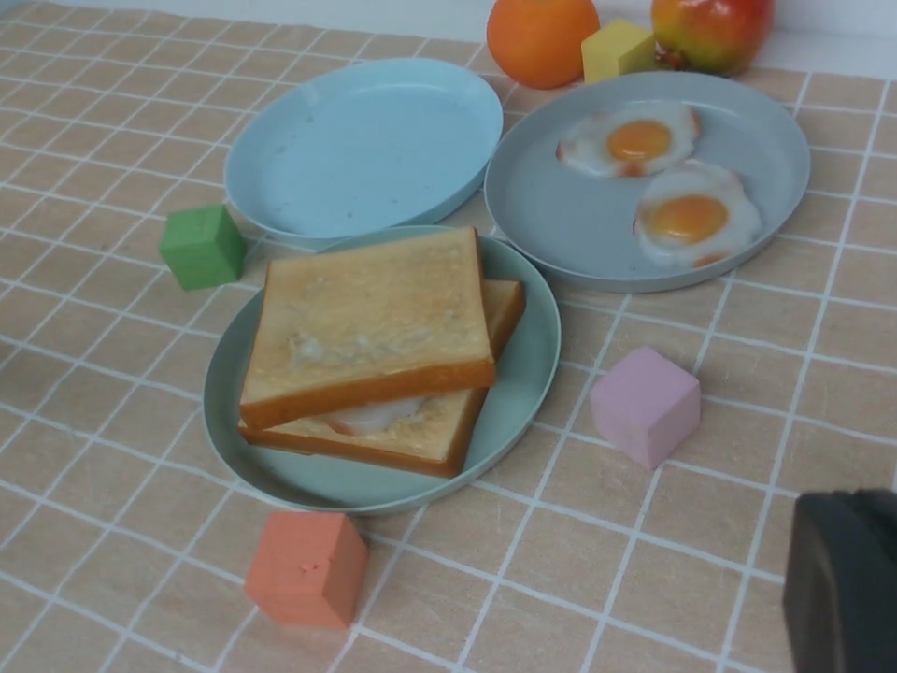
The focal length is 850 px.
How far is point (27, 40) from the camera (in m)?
0.802
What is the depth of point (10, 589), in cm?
40.2
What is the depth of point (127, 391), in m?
0.474
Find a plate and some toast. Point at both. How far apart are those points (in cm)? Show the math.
Plate: pixel (562, 211), depth ~ 50.5 cm
Toast: pixel (370, 328), depth ~ 41.0 cm
Gap across the image ~ 12.2 cm
Depth gap = 50.5 - 41.0 = 9.5 cm
Straight-line distance = sqrt(gap across the image**2 + depth gap**2) = sqrt(12.2**2 + 9.5**2) = 15.5 cm
